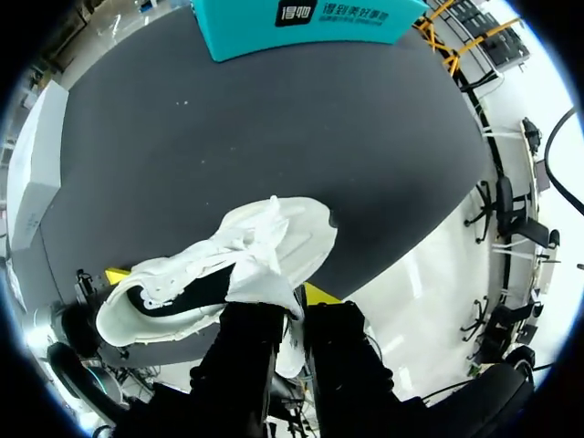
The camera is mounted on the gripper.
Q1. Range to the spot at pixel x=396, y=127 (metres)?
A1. About 0.267 metres from the camera.

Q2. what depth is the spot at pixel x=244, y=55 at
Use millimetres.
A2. The depth is 220 millimetres.

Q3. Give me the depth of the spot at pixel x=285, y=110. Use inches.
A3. The spot at pixel x=285, y=110 sits about 9.3 inches away.

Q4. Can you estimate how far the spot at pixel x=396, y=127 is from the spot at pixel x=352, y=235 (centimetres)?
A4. Best guess: 19.9 centimetres.

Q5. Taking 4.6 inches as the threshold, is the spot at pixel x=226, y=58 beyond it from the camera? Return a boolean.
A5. True

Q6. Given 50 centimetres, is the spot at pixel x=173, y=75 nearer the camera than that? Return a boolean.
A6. True

